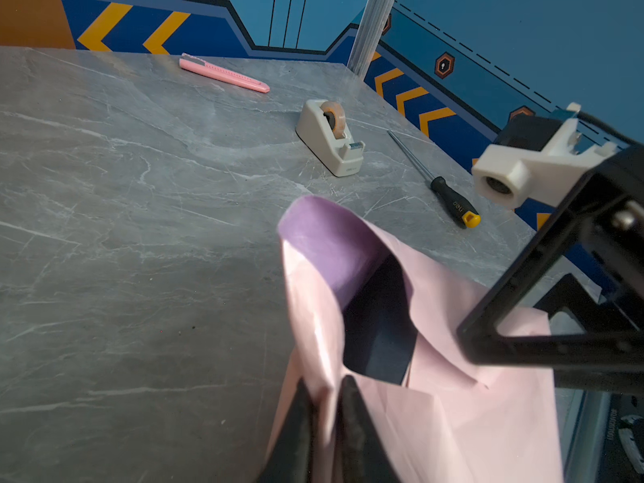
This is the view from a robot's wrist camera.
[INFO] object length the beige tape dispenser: 12 cm.
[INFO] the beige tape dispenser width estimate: 6 cm.
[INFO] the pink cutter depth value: 43 cm.
